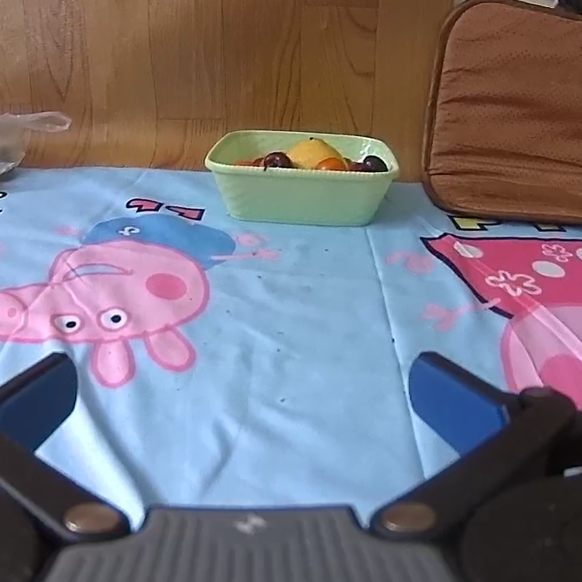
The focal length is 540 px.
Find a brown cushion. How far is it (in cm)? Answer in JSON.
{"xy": [552, 111], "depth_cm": 56.1}
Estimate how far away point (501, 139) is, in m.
0.585
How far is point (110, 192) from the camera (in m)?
0.539
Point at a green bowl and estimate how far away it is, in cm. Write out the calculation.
Location: (270, 196)
Edge pixels: (212, 174), (390, 182)
Apparent size = sqrt((390 - 212)^2 + (182 - 174)^2) = 178 px
Real size: about 15.2 cm
Depth = focal length * real size / apparent size = 540 * 15.2 / 178 = 46.1 cm
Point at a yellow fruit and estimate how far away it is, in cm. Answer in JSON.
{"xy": [314, 150], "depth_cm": 48.5}
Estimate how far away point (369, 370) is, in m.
0.286
